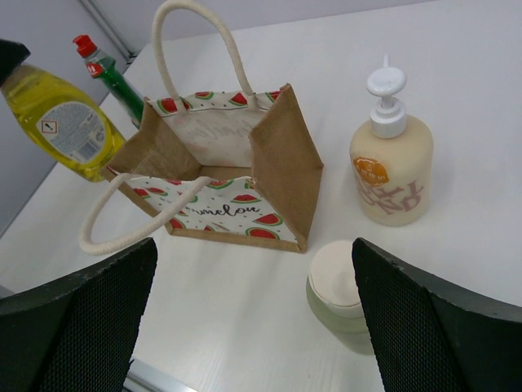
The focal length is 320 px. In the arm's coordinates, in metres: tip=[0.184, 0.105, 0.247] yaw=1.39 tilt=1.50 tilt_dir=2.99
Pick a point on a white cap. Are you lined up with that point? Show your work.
White cap: pixel (332, 273)
Where the gripper would land if lowered vertically: (311, 312)
Gap right in the image ≈ 0.024 m
Gap up in the image ≈ 0.015 m
Image right, in the arm's axes = (cos(yaw), sin(yaw)) = (cos(1.39), sin(1.39)) = (0.180, 0.984)
Image up, in the arm's axes = (-sin(yaw), cos(yaw)) = (-0.984, 0.180)
Move = gap right × image right + gap up × image up = 0.024 × (0.180, 0.984) + 0.015 × (-0.984, 0.180) = (-0.010, 0.026) m
Target = tip + move = (0.184, 0.105) + (-0.010, 0.026) = (0.174, 0.131) m
Length of the move = √((-0.010)² + 0.026²) = 0.028 m
Lined up (within 0.02 m)? 0.028 ≥ 0.02, so no
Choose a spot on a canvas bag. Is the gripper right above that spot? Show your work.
Canvas bag: pixel (241, 185)
Where the gripper would land if lowered vertically: (311, 312)
Gap right in the image ≈ -0.050 m
Gap up in the image ≈ 0.115 m
Image right, in the arm's axes = (cos(yaw), sin(yaw)) = (cos(1.39), sin(1.39)) = (0.180, 0.984)
Image up, in the arm's axes = (-sin(yaw), cos(yaw)) = (-0.984, 0.180)
Move = gap right × image right + gap up × image up = -0.050 × (0.180, 0.984) + 0.115 × (-0.984, 0.180) = (-0.122, -0.029) m
Target = tip + move = (0.184, 0.105) + (-0.122, -0.029) = (0.062, 0.076) m
Length of the move = √((-0.122)² + (-0.029)²) = 0.125 m
Lined up (within 0.02 m)? 0.125 ≥ 0.02, so no
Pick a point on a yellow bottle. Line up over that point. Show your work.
Yellow bottle: pixel (57, 114)
Where the gripper would land if lowered vertically: (311, 312)
Gap right in the image ≈ -0.285 m
Gap up in the image ≈ 0.249 m
Image right, in the arm's axes = (cos(yaw), sin(yaw)) = (cos(1.39), sin(1.39)) = (0.180, 0.984)
Image up, in the arm's axes = (-sin(yaw), cos(yaw)) = (-0.984, 0.180)
Move = gap right × image right + gap up × image up = -0.285 × (0.180, 0.984) + 0.249 × (-0.984, 0.180) = (-0.296, -0.236) m
Target = tip + move = (0.184, 0.105) + (-0.296, -0.236) = (-0.112, -0.131) m
Length of the move = √((-0.296)² + (-0.236)²) = 0.379 m
Lined up already (within 0.02 m)? 0.379 ≥ 0.02, so no
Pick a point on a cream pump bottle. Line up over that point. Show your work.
Cream pump bottle: pixel (392, 146)
Where the gripper would land if lowered vertically: (311, 312)
Gap right in the image ≈ 0.089 m
Gap up in the image ≈ 0.132 m
Image right, in the arm's axes = (cos(yaw), sin(yaw)) = (cos(1.39), sin(1.39)) = (0.180, 0.984)
Image up, in the arm's axes = (-sin(yaw), cos(yaw)) = (-0.984, 0.180)
Move = gap right × image right + gap up × image up = 0.089 × (0.180, 0.984) + 0.132 × (-0.984, 0.180) = (-0.114, 0.111) m
Target = tip + move = (0.184, 0.105) + (-0.114, 0.111) = (0.070, 0.216) m
Length of the move = √((-0.114)² + 0.111²) = 0.159 m
Lined up already (within 0.02 m)? 0.159 ≥ 0.02, so no
